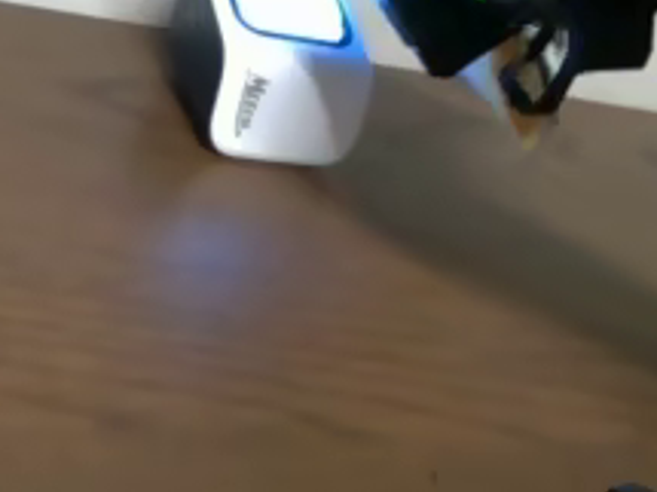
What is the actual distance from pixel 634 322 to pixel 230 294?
226 mm

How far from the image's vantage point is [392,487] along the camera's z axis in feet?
1.229

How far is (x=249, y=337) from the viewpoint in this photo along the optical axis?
0.408 metres

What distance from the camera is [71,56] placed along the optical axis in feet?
1.783

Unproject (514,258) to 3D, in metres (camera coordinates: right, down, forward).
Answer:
(0.093, 0.005, 0.556)

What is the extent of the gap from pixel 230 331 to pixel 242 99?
141 mm

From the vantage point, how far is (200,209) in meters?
0.469

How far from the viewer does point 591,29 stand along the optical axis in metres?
0.373

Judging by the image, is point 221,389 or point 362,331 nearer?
point 221,389

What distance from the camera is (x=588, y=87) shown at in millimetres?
792

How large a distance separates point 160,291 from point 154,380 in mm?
53

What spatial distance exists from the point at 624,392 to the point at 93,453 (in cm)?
26.3

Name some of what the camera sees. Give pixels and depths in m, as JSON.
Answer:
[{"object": "scanner", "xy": [279, 50], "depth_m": 0.495}]

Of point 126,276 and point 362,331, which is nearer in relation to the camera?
point 126,276

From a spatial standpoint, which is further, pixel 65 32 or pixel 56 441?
pixel 65 32

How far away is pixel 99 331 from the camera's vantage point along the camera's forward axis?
37.3 cm

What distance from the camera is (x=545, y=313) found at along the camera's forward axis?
0.519 m

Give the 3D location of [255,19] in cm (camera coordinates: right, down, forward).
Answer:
(-3.8, -11.5, 50.4)
